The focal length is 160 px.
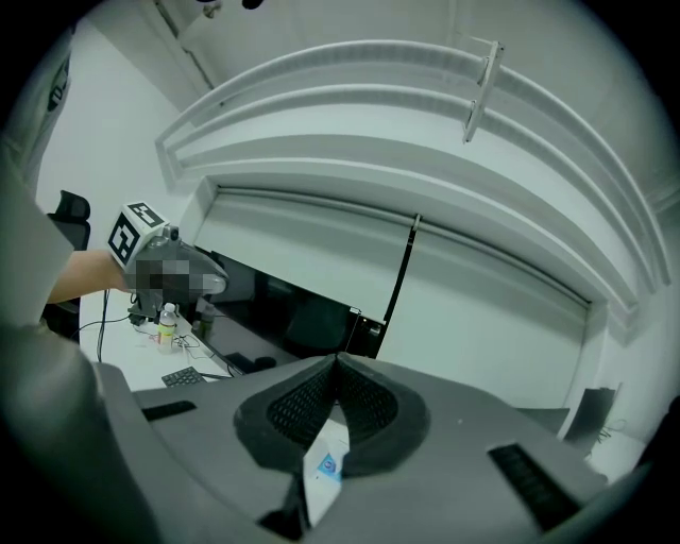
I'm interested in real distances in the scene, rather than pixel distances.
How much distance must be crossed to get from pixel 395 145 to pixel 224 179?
1.33m

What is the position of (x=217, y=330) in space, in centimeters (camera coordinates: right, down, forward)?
(-44.7, 20.3, 48.4)

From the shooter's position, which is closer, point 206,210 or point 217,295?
point 217,295

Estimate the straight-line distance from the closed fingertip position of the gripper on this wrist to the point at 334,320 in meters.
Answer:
0.31

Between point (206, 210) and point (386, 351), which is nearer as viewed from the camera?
point (386, 351)

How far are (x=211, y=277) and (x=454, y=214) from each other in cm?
92.4

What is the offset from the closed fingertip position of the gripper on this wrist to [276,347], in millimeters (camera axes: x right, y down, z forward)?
(-179, 161, 325)

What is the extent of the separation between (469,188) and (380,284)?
2.238ft

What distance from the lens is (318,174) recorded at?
0.77 m

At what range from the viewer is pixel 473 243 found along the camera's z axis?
0.72 metres

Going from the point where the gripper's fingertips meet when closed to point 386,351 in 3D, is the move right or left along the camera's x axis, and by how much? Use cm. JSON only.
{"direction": "right", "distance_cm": 23.8}

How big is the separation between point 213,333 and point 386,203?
99.6cm

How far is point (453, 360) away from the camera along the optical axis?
0.66 m

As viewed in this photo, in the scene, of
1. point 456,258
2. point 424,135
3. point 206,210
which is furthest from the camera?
point 206,210

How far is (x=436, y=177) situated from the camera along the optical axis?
668mm

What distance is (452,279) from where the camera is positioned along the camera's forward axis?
0.74 metres

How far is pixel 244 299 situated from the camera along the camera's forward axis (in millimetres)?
474

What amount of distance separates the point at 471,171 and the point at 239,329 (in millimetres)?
1180

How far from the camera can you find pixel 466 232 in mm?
726

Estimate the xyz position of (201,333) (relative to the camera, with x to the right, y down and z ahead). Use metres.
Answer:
(-0.552, 0.231, 0.501)

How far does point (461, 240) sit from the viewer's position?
741mm

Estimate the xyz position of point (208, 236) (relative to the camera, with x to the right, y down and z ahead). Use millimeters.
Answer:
(-1136, -337, 1144)

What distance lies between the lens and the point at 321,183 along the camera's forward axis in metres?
0.83

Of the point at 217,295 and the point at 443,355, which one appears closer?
the point at 217,295

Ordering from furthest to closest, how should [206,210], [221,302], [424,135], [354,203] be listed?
[206,210] > [354,203] > [424,135] > [221,302]

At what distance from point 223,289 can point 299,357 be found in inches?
11.83

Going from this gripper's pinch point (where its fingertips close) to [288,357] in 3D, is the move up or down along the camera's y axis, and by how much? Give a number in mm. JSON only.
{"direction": "down", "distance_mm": 184}
